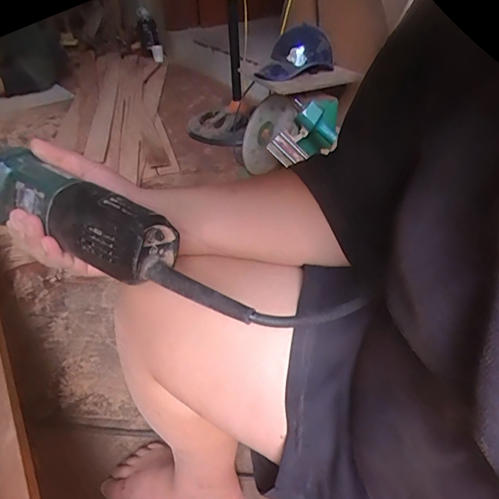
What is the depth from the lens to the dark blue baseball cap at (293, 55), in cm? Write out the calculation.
Opposite edges: (254, 74), (332, 56)
Real span parallel to the image plane ≈ 27.3 cm
Span in pixels = sqrt((332 - 254)^2 + (74 - 56)^2) = 80 px
Focal length ≈ 430 px
Depth = focal length * real span / span in pixels = 430 * 27.3 / 80 = 146.7 cm
